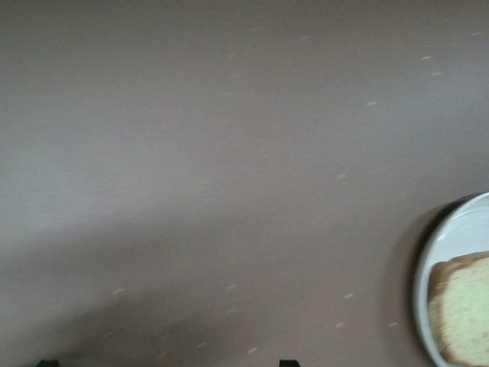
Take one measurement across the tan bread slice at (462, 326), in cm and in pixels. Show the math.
Real size ≈ 10.4 cm
Edges: (462, 256), (462, 365)
Size in the image = 365 − 256 = 109 px
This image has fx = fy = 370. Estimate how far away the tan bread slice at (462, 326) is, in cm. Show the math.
Depth = focal length × real size / size in the image = 370 × 10.4 / 109 = 35.3 cm
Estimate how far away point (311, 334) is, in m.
0.33
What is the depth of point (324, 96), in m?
0.33
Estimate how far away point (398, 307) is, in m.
0.35
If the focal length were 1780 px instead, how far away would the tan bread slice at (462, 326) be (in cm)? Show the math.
Depth = focal length × real size / size in the image = 1780 × 10.4 / 109 = 169.8 cm
